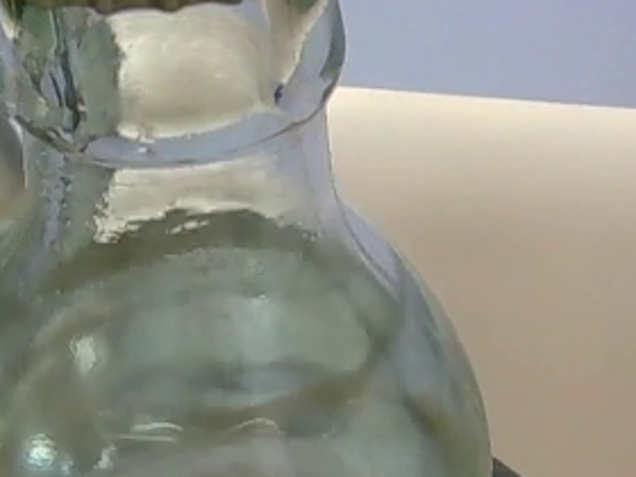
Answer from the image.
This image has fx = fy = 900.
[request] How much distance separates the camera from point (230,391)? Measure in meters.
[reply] approximately 0.08m
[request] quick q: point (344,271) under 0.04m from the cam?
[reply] no
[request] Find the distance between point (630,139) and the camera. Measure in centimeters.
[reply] approximately 29cm
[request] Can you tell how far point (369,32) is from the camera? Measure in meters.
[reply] approximately 0.58m
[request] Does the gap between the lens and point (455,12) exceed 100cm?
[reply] no
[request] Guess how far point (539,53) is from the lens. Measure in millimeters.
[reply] approximately 513mm
